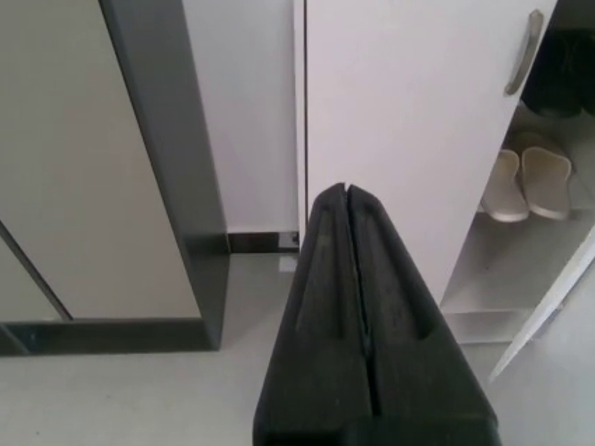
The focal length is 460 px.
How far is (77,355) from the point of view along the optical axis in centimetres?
97.4

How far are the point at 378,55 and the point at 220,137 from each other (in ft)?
1.60

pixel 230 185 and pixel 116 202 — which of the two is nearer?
pixel 116 202

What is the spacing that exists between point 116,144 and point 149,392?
583mm

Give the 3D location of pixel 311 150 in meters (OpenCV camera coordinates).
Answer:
(0.017, -0.088, 0.554)

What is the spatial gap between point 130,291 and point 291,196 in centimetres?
39.4

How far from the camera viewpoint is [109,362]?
3.166 ft

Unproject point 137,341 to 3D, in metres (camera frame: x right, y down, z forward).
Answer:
(-0.325, 0.242, 0.946)

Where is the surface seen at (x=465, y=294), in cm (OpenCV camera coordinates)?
(32.9, 14.0, 89.5)

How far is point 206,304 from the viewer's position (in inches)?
33.61

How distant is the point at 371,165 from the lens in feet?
1.90

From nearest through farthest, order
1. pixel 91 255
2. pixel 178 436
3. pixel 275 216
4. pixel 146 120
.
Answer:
pixel 146 120, pixel 91 255, pixel 178 436, pixel 275 216

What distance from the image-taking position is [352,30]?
44.2cm

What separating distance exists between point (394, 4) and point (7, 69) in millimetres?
390

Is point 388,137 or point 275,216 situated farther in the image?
point 275,216

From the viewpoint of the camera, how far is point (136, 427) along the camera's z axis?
0.88 meters

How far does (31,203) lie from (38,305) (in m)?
0.28

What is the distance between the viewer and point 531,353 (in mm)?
958

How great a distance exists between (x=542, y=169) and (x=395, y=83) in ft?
1.45

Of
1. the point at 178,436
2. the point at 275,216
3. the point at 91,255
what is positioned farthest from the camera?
the point at 275,216

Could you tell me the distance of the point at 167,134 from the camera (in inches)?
23.73

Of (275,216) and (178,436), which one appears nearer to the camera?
(178,436)

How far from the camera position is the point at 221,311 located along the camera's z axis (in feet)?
3.29
